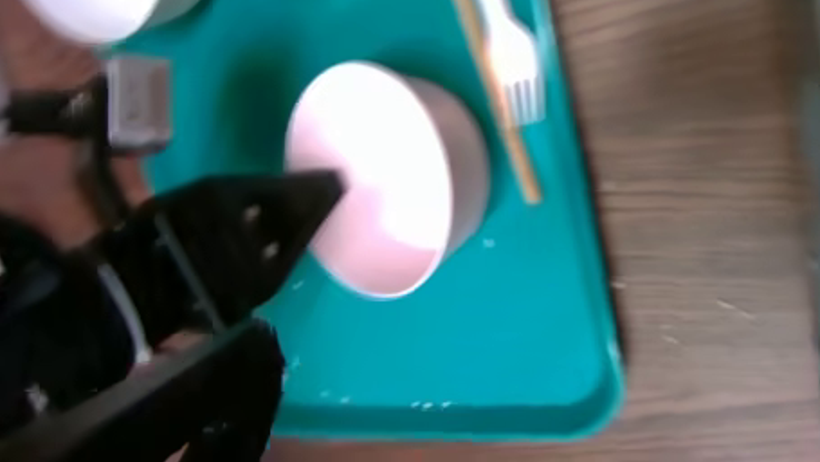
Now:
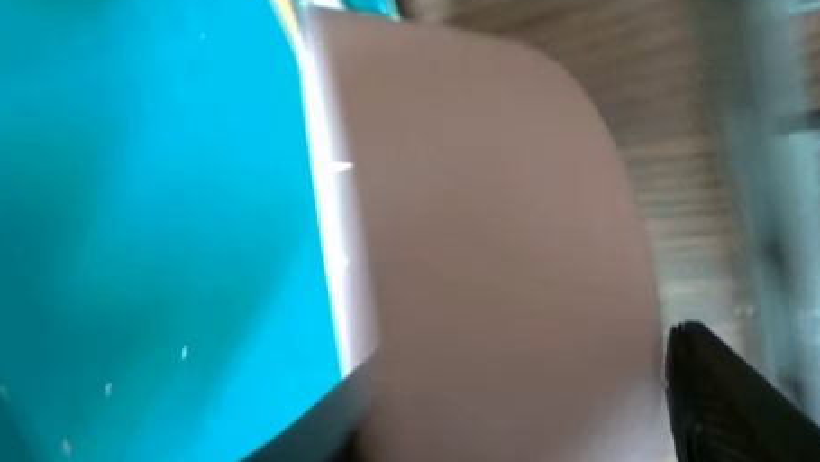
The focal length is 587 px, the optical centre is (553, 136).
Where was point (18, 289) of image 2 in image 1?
hidden
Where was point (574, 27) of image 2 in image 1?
[681, 19]
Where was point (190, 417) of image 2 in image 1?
[350, 317]
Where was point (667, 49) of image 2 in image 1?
[757, 40]
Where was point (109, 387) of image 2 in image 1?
[294, 285]
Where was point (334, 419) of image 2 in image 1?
on the gripper
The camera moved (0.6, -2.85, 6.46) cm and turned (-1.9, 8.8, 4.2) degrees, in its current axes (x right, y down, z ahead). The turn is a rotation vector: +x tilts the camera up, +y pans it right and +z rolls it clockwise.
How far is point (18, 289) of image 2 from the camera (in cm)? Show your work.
Match in image 1: hidden, so can't triangulate
Depth by eye ≈ 29.5 cm
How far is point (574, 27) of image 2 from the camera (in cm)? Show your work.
Match in image 1: (681, 19)
Lens distortion: small
With the camera's turn undone = (681, 19) rotated by (1.9, -8.8, -4.2) degrees = (580, -5)
Parallax in y = -5 - 27 = -32 px
Pixels from centre = -5 - 136 = -141 px
Depth = (focal length · move down - pixels from centre · move ahead) / parallax = (587 · (-2.85) - (-141) · 6.46) / (-32) = (-1672.95 - (-910.86)) / (-32) = -762.09 / (-32) = 23.8 cm
